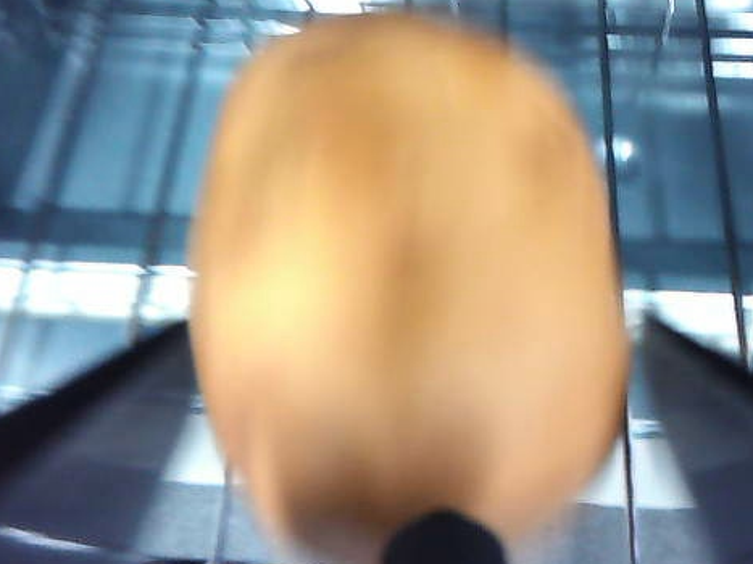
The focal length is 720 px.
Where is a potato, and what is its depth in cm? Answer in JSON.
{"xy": [410, 286], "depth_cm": 8.2}
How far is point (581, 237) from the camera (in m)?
0.09
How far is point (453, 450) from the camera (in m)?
0.08
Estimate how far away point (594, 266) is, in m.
0.09
